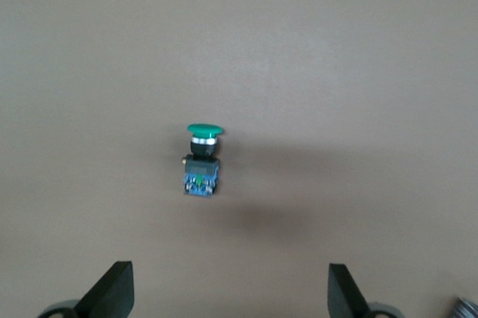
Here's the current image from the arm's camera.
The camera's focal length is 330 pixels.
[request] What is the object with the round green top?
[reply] It looks like a push button switch.
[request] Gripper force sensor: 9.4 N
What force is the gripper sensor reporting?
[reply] The gripper force sensor reads 9.4 N.
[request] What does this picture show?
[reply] A push button with a green cap and a blue base sits on a plain greyish-beige surface, with the dark tips of a gripper at the bottom edge and part of another object in the lower right corner.
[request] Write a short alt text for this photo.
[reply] A green-topped push button on a plain surface, seen from above a robot gripper.
[request] How far does the TCP still need to travel forward to reach the level of the button near (202, 163), in metres? Digits only.
[reply] 0.206
